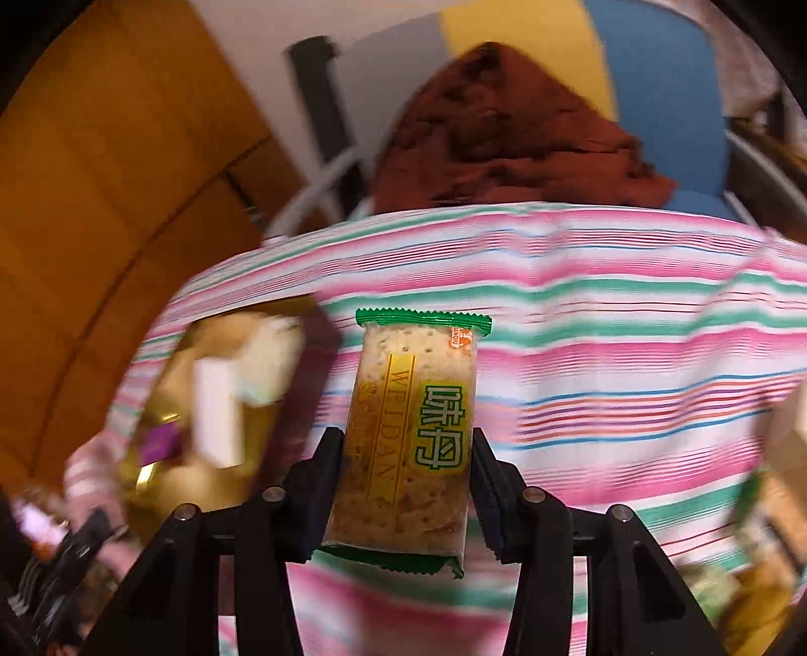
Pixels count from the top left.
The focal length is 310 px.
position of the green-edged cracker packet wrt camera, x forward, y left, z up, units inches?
(4.4, -0.1, -1.2)
